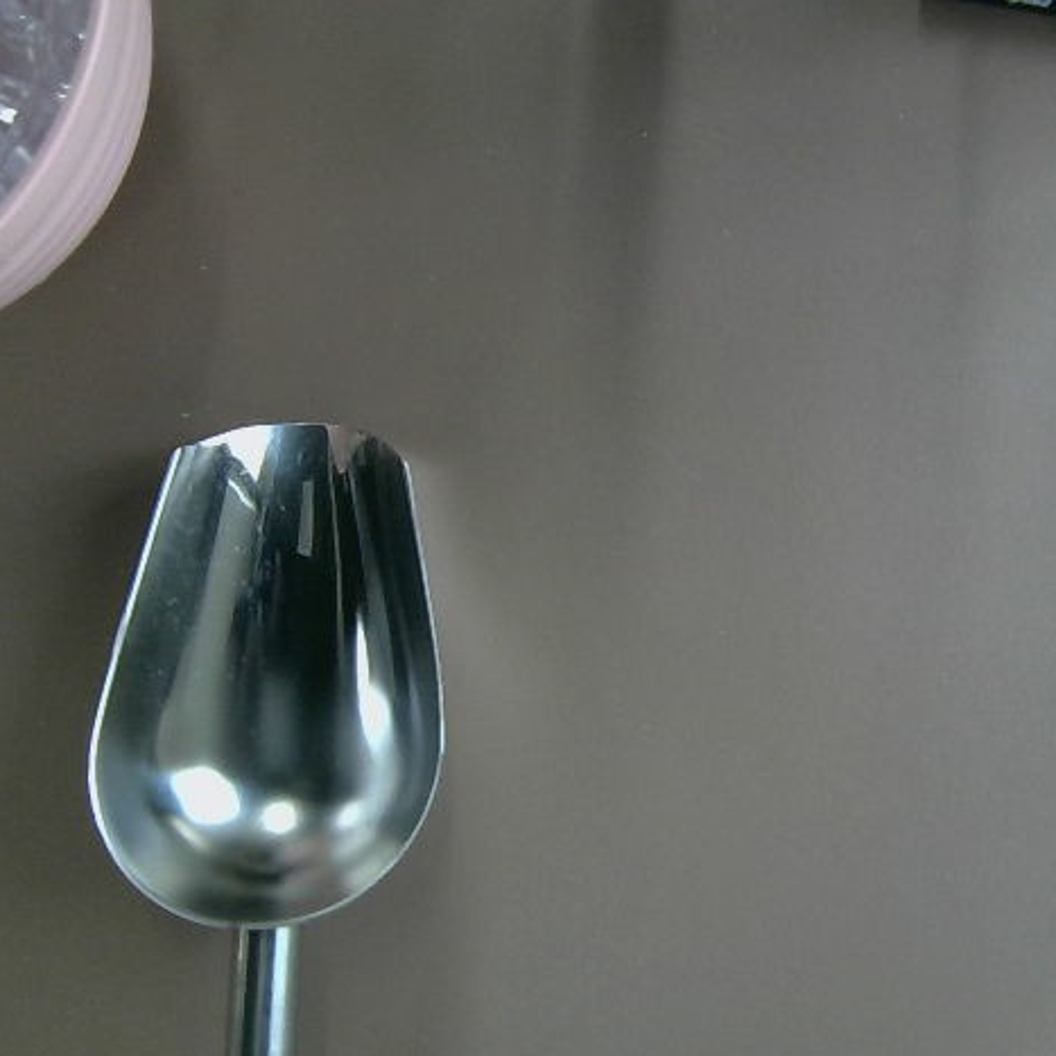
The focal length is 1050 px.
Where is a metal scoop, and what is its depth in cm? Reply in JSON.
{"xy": [267, 738], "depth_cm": 31.1}
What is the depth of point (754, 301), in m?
0.354
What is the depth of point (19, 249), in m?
0.255
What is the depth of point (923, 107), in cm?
35.8
